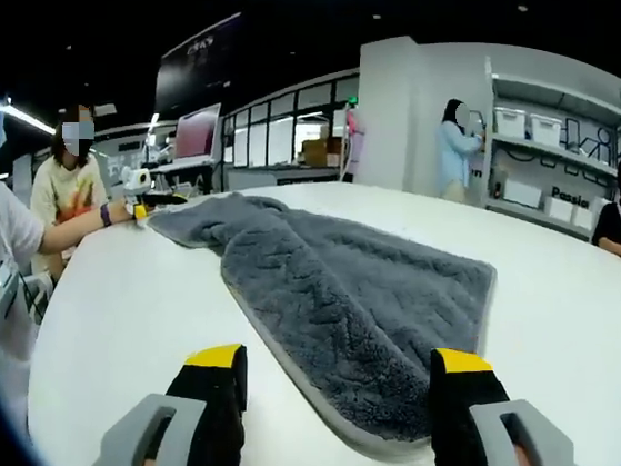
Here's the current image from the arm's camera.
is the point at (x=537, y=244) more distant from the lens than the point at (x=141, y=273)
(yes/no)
yes
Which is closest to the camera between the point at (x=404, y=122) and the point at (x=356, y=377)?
Closer: the point at (x=356, y=377)
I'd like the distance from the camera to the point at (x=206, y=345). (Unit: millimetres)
It's roughly 145mm from the lens.
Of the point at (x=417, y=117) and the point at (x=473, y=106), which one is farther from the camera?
The point at (x=417, y=117) is deeper.
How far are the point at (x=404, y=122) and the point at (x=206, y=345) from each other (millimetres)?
approx 2772mm
